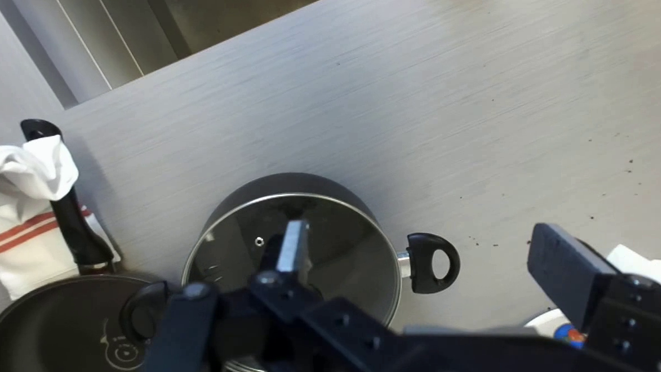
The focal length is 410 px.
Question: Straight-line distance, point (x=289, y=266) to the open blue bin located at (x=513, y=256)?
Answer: not in frame

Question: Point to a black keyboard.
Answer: not in frame

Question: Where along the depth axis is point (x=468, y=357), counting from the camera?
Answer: 3.5 inches

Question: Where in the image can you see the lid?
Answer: (x=351, y=252)

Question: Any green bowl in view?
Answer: no

